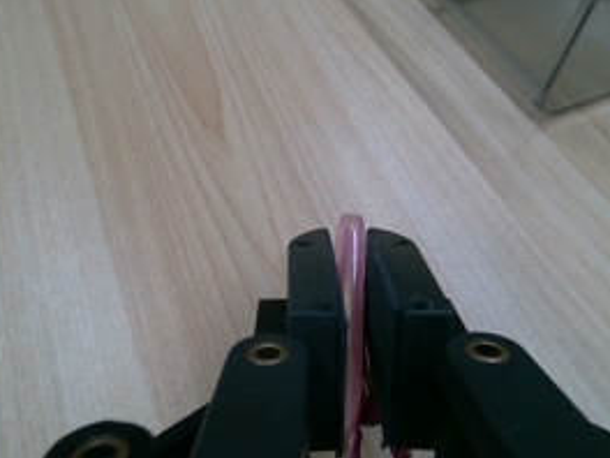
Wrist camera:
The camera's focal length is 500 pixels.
**Could you estimate how far the spot at (322, 116) is from the camera (m)?**
Approx. 0.156 metres.

**Which is farther from the spot the photo was taken from, the spot at (356, 338) or the spot at (553, 213)?**
The spot at (553, 213).

**The spot at (123, 186) is how far from the spot at (553, 213) (m)?**
Approx. 0.120 metres.

